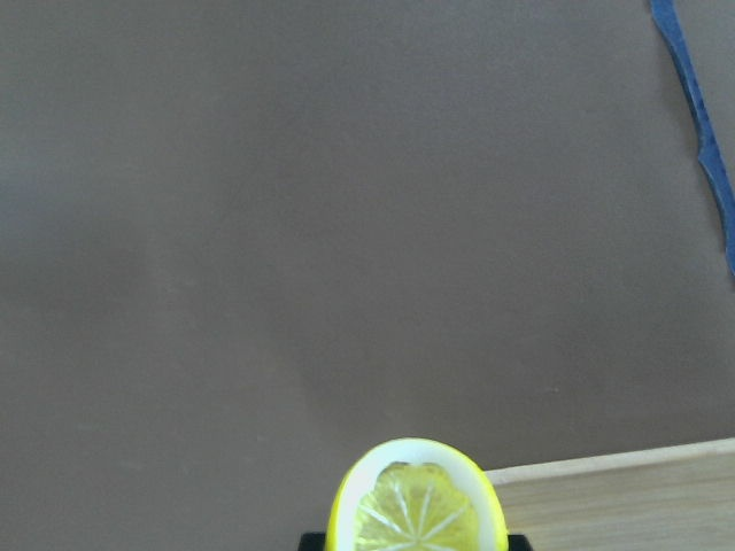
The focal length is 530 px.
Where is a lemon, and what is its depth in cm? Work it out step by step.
Location: (415, 494)
Endpoints: (337, 494), (494, 494)
Size in pixels = 494 − 337 = 157 px
Real size ≈ 4.1 cm
Distance = focal length × real size ÷ size in pixels = 530 × 4.1 ÷ 157 = 13.8 cm
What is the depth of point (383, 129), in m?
0.266
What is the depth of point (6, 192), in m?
0.307
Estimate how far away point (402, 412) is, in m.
0.251
